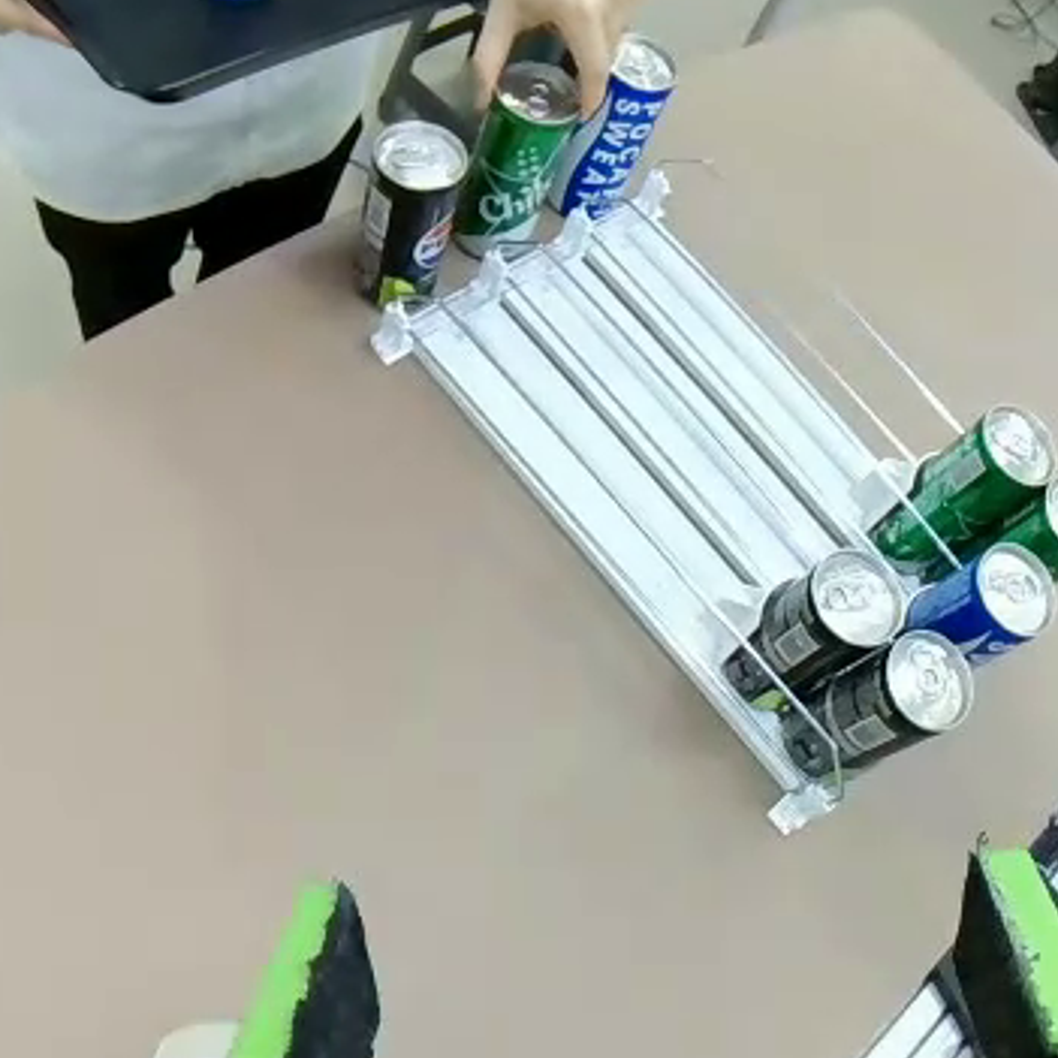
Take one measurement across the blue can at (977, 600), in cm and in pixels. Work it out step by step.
True size ≈ 4.9 cm
Edges: (959, 570), (1008, 650)
Apparent size = √((1008 - 959)² + (650 - 570)²) = 94 px
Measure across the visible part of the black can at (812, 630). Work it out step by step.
True size ≈ 5.1 cm
Edges: (784, 586), (837, 670)
Apparent size = √((837 - 784)² + (670 - 586)²) = 99 px
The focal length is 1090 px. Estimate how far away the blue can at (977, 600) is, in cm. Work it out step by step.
Distance from the camera = focal length · true size / apparent size = 1090 · 4.9 / 94 = 56.8 cm
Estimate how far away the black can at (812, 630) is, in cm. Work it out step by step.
Distance from the camera = focal length · true size / apparent size = 1090 · 5.1 / 99 = 56.2 cm
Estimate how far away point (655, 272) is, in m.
0.717
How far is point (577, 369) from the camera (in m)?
0.671
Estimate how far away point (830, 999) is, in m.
0.577
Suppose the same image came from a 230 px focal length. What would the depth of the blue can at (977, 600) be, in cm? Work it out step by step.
Distance from the camera = focal length · true size / apparent size = 230 · 4.9 / 94 = 12.0 cm
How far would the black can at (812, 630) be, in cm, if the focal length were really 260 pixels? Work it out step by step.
Distance from the camera = focal length · true size / apparent size = 260 · 5.1 / 99 = 13.4 cm
